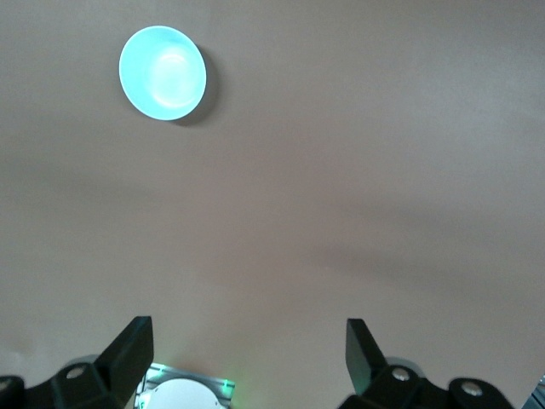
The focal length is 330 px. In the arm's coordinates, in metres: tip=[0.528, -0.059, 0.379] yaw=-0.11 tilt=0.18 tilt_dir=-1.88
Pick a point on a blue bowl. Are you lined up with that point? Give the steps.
Blue bowl: pixel (162, 64)
Spot straight below the gripper: (274, 173)
Error right in the image ~ -0.163 m
Error up in the image ~ 0.164 m
Image right, in the arm's axes = (cos(yaw), sin(yaw)) = (cos(-0.11), sin(-0.11)) = (0.994, -0.110)
Image up, in the arm's axes = (-sin(yaw), cos(yaw)) = (0.110, 0.994)
Move = error right * image right + error up * image up = -0.163 * (0.994, -0.110) + 0.164 * (0.110, 0.994) = (-0.144, 0.181) m
Goal = tip + move = (0.528, -0.059) + (-0.144, 0.181) = (0.384, 0.122) m
Length of the move = sqrt((-0.144)**2 + 0.181**2) = 0.231 m
Lined up (within 0.02 m)? 0.231 >= 0.02, so no
